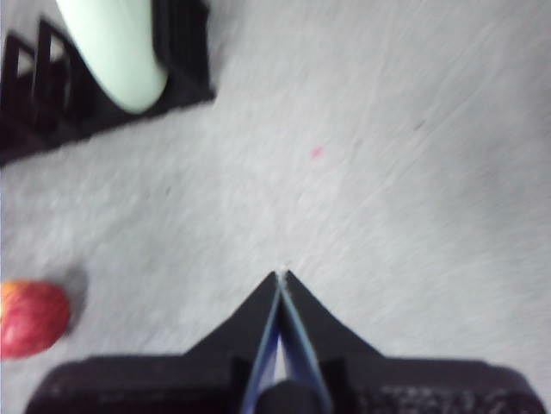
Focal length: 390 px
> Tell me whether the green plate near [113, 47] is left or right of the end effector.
left
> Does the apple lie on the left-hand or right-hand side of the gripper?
left
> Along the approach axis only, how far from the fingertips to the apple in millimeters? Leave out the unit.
179
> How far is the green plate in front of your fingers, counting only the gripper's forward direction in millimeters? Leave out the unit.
192
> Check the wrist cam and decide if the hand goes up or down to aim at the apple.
down
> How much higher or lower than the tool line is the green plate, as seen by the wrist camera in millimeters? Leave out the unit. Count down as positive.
-77
